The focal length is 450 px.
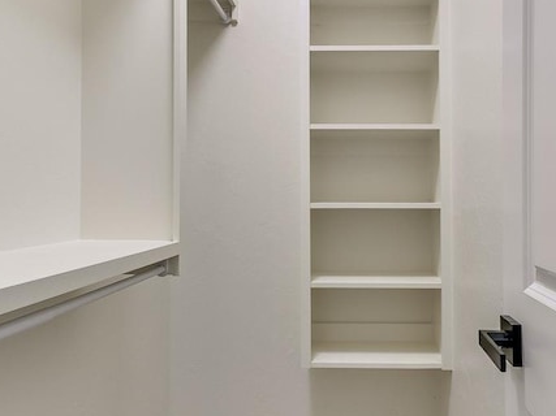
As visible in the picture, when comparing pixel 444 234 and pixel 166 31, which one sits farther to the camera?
pixel 444 234

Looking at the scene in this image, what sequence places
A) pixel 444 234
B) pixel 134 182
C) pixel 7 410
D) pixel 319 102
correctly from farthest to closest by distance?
pixel 319 102 → pixel 444 234 → pixel 134 182 → pixel 7 410

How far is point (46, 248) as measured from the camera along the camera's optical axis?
3.49 ft

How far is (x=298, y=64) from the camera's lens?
1.93 meters

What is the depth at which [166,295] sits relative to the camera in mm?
1932

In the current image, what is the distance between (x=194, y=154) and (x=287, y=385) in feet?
3.63

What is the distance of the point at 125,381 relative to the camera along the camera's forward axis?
60.3 inches

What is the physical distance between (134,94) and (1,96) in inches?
14.0

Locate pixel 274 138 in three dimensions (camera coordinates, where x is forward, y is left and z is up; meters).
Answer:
(1.98, 0.02, 0.30)

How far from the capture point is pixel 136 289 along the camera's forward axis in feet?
5.32

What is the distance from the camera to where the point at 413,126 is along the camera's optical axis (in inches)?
69.8

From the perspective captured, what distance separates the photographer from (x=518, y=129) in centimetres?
67

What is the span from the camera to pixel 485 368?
1.27 meters

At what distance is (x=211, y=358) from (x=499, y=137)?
145cm

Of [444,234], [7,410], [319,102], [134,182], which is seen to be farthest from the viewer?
[319,102]

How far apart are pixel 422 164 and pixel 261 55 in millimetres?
848

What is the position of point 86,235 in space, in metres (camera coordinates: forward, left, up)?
(1.25, 0.55, -0.08)

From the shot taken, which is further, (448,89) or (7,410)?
(448,89)

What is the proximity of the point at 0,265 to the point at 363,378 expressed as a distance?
159cm

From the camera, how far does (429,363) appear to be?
1726mm

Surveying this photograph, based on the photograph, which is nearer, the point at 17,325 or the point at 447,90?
the point at 17,325

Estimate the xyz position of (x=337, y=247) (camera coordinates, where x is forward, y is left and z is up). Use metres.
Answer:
(2.00, -0.26, -0.18)

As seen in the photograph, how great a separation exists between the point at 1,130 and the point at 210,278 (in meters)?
1.15
